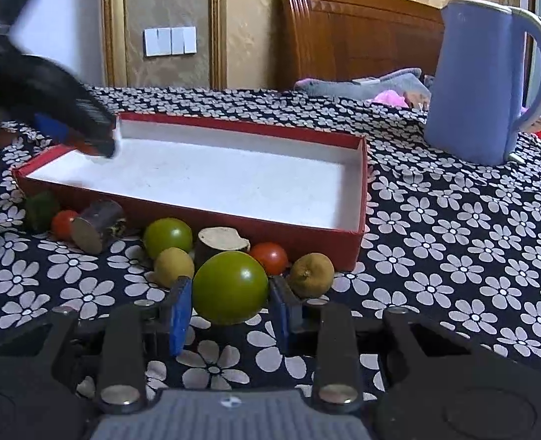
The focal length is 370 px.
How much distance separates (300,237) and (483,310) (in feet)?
0.468

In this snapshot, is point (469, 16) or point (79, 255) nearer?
point (79, 255)

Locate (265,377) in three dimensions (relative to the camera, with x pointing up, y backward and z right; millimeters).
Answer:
(-78, -172, -1)

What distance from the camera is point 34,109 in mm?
180

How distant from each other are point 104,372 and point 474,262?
28.9 centimetres

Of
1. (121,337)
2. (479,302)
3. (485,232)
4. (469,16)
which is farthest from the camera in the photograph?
(469,16)

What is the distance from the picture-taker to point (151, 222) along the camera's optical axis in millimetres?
277

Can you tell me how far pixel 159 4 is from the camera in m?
0.997

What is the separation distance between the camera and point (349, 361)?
0.070 meters

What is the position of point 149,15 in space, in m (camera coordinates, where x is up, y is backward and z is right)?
(0.640, -0.998, -0.367)

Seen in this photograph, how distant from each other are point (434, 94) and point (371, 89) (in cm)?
84.9

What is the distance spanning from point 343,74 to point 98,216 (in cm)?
134.7

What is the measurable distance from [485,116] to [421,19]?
1.464 metres

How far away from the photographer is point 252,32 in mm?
1240

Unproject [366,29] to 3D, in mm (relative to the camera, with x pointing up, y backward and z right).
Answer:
(788, -1389, 422)

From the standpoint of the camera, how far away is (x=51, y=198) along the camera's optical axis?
284 mm

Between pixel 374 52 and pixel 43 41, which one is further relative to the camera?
pixel 374 52

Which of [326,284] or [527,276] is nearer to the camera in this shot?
[326,284]

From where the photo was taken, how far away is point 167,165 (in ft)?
1.310

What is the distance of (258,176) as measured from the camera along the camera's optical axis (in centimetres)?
38.0

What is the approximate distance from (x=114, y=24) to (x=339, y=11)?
87.1cm

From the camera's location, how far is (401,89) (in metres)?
1.353

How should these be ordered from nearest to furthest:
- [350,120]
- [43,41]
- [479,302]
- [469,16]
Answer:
[479,302] < [469,16] < [350,120] < [43,41]
